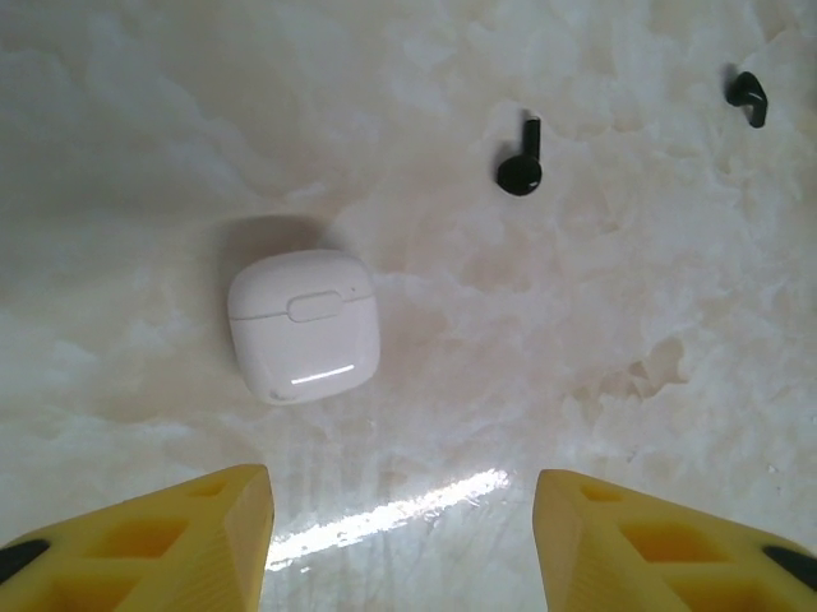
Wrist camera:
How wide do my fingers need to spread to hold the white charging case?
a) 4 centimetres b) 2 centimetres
a
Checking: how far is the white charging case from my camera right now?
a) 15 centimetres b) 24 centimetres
a
